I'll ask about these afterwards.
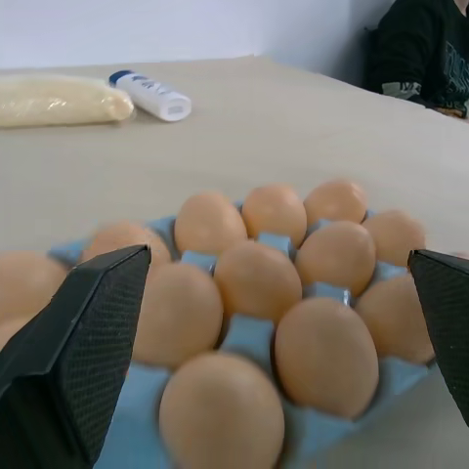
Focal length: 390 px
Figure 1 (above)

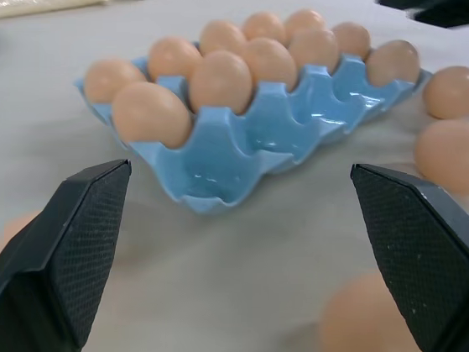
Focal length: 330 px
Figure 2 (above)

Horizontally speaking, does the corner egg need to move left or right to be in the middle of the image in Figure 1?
left
